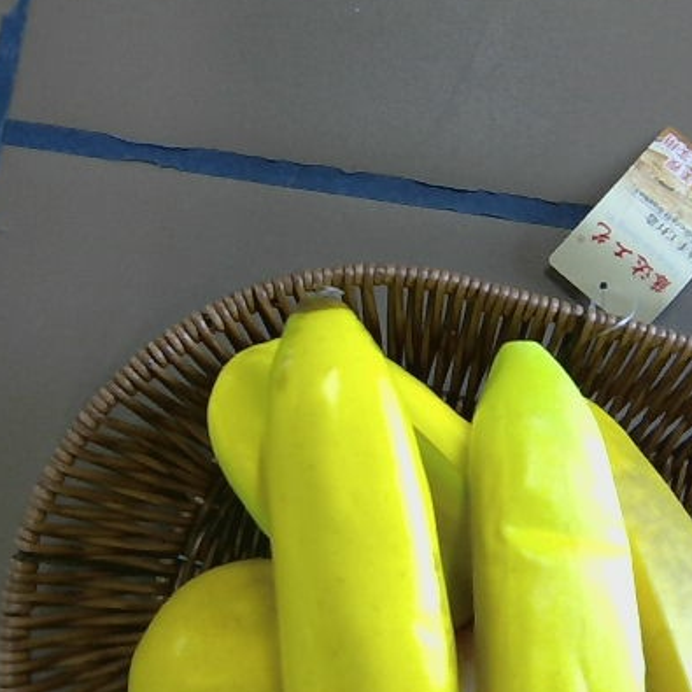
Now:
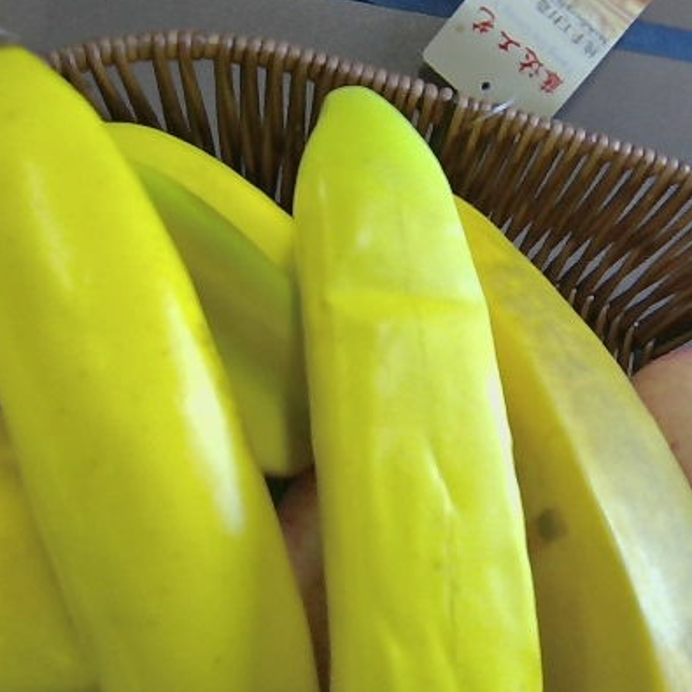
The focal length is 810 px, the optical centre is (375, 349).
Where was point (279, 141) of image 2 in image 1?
[435, 340]
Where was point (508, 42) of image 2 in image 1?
[623, 251]
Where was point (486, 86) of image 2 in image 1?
[603, 286]
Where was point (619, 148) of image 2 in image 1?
out of view
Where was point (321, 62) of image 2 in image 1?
[476, 286]
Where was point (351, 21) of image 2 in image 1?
[488, 234]
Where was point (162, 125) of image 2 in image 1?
hidden
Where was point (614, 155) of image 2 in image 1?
out of view
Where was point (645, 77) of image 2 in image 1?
out of view
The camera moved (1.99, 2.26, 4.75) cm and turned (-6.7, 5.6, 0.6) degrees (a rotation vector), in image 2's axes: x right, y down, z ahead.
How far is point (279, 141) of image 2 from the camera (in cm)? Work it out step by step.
Same point in image 1: (435, 340)
Lens distortion: small
With the camera's turn undone = (435, 340) rotated by (6.7, -5.6, -0.6) degrees = (355, 245)
Parallax in y = 245 - 141 = 104 px
Pixels from centre = 245 - 349 = -104 px
Depth = (focal length * move down - pixels from centre * move ahead) / parallax = (810 * 2.26 - (-104) * 4.75) / 104 = (1830.6 - (-494)) / 104 = 2324.6 / 104 = 22.4 cm
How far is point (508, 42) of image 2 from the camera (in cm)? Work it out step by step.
Same point in image 1: (623, 251)
Lens distortion: small
With the camera's turn undone = (623, 251) rotated by (6.7, -5.6, -0.6) degrees = (541, 154)
Parallax in y = 154 - 42 = 112 px
Pixels from centre = 154 - 349 = -195 px
Depth = (focal length * move down - pixels from centre * move ahead) / parallax = (810 * 2.26 - (-195) * 4.75) / 112 = (1830.6 - (-926.25)) / 112 = 2756.85 / 112 = 24.6 cm
